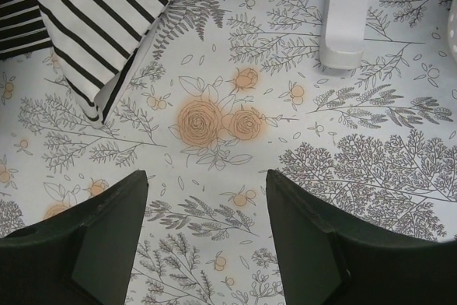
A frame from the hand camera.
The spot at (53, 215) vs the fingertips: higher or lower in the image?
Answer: lower
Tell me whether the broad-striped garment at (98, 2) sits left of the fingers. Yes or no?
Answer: yes
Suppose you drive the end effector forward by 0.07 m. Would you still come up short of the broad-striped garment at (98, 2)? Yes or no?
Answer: yes
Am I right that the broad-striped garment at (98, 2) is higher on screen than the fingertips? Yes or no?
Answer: yes
